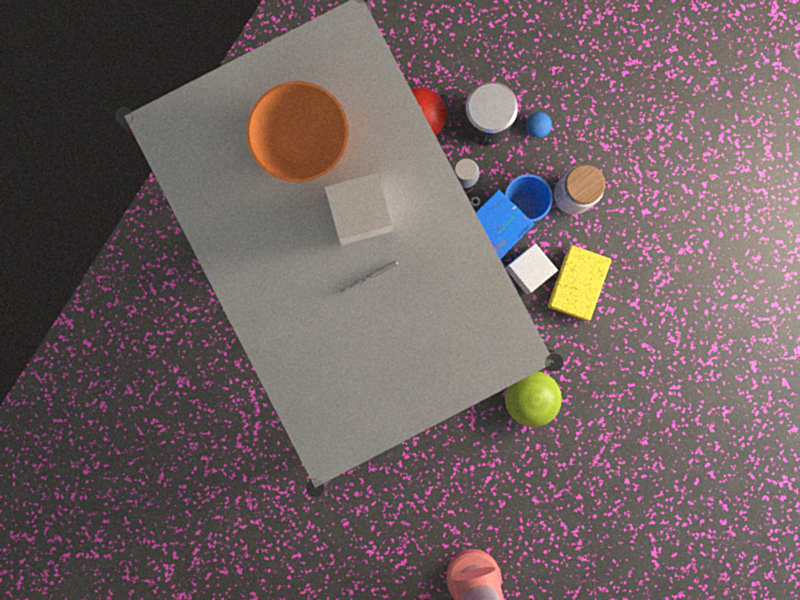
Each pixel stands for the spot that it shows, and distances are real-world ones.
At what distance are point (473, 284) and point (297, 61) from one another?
27.9 cm

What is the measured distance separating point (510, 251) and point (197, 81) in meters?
0.714

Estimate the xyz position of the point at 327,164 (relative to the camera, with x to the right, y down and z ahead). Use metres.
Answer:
(-0.070, -0.130, 1.064)

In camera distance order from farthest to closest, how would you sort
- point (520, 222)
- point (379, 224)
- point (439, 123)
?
point (439, 123), point (520, 222), point (379, 224)

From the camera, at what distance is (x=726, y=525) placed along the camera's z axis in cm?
166.6

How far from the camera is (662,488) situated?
1.668 meters

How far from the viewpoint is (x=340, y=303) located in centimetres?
107.8

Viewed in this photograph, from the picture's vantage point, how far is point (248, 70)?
1.088 m

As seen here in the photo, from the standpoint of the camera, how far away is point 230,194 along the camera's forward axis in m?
1.083

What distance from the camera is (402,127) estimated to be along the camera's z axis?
1.086 m

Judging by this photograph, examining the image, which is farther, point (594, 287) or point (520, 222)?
point (594, 287)

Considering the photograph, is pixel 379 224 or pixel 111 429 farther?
pixel 111 429

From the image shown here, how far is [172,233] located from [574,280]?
2.001ft

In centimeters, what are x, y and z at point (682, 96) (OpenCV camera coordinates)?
(43.2, -31.1, 169.6)

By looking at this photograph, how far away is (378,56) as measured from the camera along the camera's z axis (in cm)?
108.9

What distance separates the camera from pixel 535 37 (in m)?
1.700

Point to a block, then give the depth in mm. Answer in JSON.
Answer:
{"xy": [531, 269], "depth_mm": 1632}

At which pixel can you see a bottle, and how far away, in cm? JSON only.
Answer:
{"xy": [466, 173], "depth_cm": 159.3}

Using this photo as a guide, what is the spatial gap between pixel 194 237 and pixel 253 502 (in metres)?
0.691
